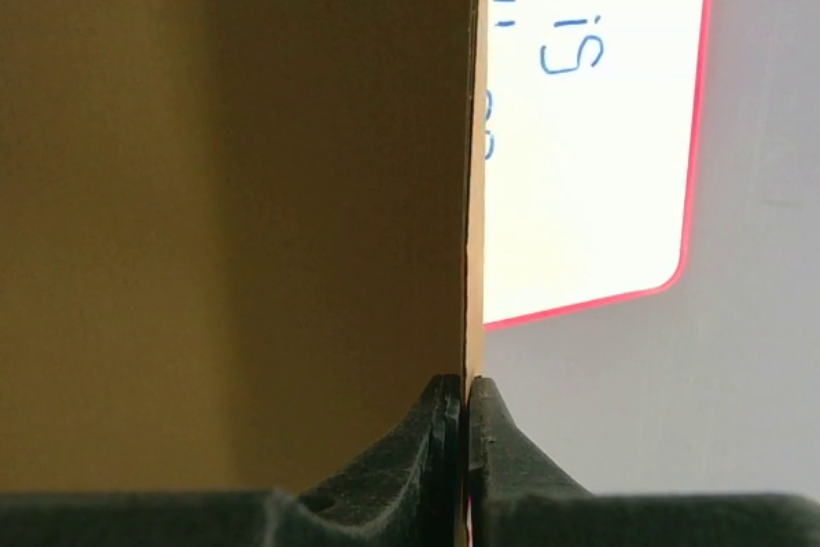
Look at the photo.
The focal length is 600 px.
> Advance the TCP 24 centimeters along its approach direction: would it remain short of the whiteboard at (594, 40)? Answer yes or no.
yes
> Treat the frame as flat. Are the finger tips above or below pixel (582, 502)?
The finger tips appear above pixel (582, 502) in the frame.
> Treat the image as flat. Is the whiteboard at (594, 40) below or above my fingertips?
The whiteboard at (594, 40) appears above the fingertips in the image.
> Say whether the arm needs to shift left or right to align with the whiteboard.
From the hand's current position, the whiteboard is to the right.
